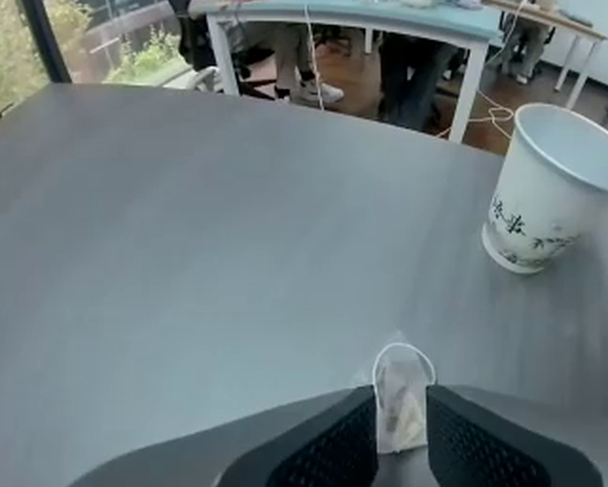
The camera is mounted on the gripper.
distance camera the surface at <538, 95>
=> 182.5 cm
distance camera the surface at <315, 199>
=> 21.2 cm
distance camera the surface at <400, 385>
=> 12.5 cm
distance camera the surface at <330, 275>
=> 16.9 cm
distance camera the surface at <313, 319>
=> 15.4 cm
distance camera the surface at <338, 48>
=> 251.6 cm
